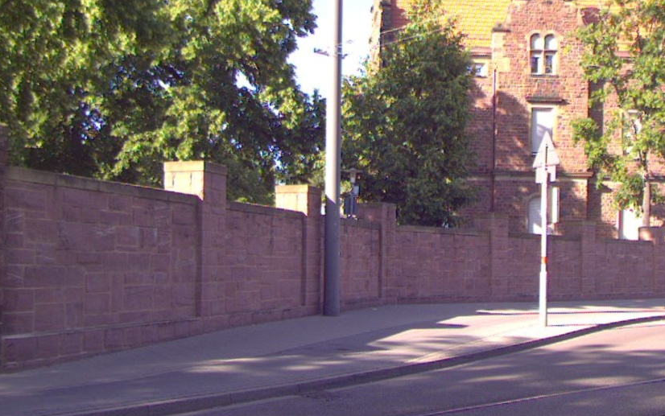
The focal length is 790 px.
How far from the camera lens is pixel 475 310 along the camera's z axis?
18.4m

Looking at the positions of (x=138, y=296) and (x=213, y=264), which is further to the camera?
(x=213, y=264)

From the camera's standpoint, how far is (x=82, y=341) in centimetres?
1028

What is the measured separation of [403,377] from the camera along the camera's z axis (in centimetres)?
978

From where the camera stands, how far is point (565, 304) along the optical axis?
21.5 metres

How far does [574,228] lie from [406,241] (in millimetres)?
8342

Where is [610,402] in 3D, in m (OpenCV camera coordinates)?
(2.94, 1.98, 8.25)

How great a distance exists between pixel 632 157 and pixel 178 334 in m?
31.6

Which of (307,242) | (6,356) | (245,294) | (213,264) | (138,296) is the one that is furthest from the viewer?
(307,242)

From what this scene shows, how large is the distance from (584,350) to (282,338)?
4849 mm

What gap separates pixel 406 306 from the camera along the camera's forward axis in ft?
62.2

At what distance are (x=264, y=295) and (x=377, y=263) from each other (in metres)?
6.39

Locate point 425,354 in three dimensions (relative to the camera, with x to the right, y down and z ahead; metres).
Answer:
(1.33, 2.00, 11.17)

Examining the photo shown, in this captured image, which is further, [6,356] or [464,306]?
[464,306]

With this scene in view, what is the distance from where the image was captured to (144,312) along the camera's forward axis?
457 inches

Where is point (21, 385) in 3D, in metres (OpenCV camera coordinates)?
(-3.12, 1.72, 7.91)

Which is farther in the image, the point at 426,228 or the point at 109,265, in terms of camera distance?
the point at 426,228

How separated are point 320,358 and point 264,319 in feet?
13.2

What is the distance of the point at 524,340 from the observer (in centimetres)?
1408

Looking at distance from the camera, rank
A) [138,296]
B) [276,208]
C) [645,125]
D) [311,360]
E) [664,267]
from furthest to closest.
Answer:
[645,125] > [664,267] > [276,208] > [138,296] > [311,360]

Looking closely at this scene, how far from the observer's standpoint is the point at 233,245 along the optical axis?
14.1 m

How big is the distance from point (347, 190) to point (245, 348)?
1411 centimetres

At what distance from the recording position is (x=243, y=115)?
35.4m
